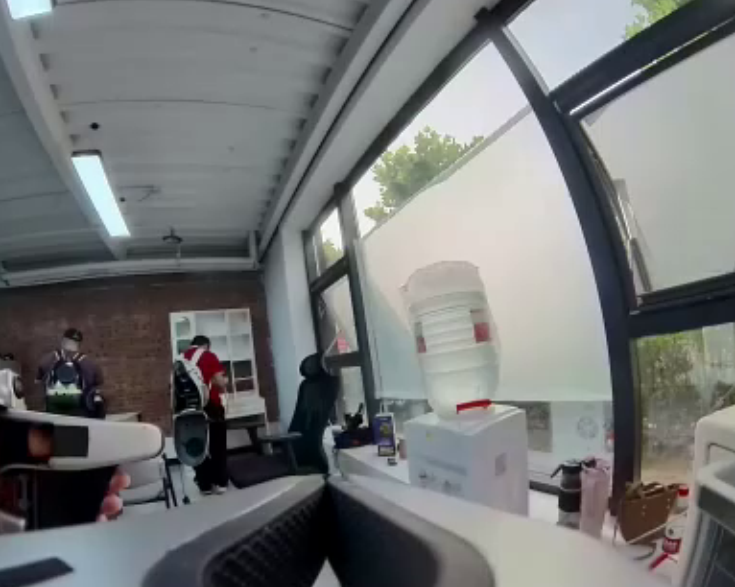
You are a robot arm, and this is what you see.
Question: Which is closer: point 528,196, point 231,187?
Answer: Point 528,196 is closer to the camera.

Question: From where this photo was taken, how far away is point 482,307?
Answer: Close to 0.88 m.

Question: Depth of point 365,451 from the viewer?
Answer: Roughly 1.93 m from the viewpoint.

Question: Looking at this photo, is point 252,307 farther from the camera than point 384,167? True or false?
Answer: true

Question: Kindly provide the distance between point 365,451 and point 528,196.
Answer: ~1.87 m

